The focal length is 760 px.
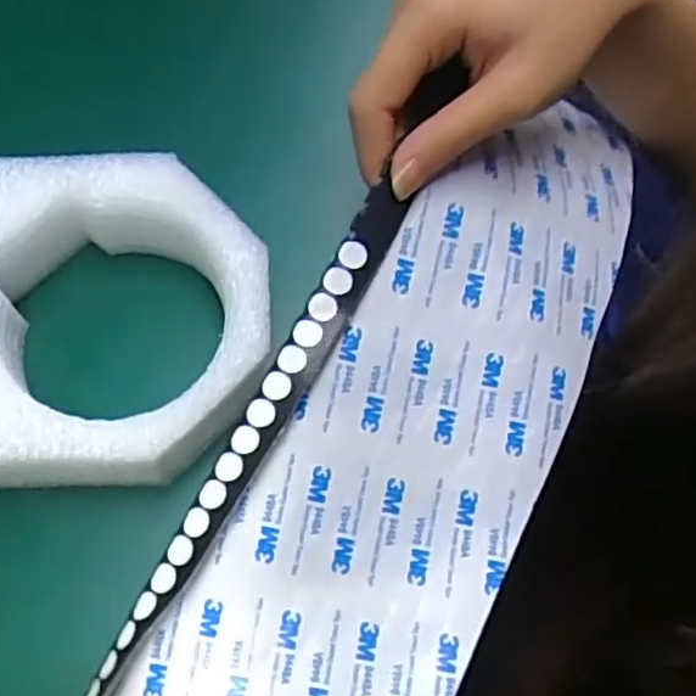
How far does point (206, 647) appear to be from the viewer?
0.248 meters

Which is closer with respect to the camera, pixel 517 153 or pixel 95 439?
pixel 95 439

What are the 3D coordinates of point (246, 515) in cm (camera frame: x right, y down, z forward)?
(-3.5, 5.8, 25.7)

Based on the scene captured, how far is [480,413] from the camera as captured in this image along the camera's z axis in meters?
0.280

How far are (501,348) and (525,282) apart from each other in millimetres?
27

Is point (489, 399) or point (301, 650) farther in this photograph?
point (489, 399)

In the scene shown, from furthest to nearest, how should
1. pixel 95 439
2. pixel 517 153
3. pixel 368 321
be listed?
pixel 517 153 → pixel 368 321 → pixel 95 439

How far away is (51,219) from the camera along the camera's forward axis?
0.284 m

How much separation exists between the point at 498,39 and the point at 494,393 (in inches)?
4.69

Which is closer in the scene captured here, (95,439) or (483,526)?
(95,439)

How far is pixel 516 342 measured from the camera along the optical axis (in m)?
0.286

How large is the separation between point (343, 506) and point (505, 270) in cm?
10.6

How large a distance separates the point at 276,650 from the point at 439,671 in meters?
0.055

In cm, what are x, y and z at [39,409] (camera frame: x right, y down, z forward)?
(-10.4, 2.1, 24.7)

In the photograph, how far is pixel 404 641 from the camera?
0.256m

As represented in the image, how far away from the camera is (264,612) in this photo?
254 mm

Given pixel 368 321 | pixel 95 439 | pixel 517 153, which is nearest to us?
pixel 95 439

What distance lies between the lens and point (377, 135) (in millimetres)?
267

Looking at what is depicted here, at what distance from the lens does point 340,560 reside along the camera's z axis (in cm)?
26.2

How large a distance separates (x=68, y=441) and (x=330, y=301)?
100mm

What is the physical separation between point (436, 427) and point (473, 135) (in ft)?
0.334

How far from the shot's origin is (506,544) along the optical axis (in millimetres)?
272

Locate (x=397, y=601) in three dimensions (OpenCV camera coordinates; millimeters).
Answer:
(17, 89, 261)
